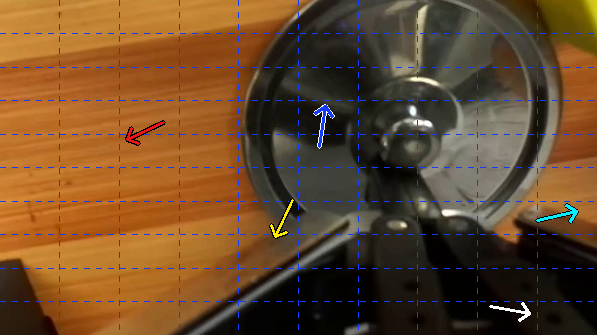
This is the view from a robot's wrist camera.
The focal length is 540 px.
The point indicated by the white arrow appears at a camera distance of 9.0 cm.
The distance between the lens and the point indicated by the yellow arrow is 12.1 cm.
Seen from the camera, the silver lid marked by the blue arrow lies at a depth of 14.9 cm.
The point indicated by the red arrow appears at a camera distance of 15.7 cm.
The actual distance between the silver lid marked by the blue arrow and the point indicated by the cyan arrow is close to 9.6 cm.
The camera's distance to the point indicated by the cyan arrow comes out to 17.9 cm.
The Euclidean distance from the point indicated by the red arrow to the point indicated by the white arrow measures 11.5 cm.
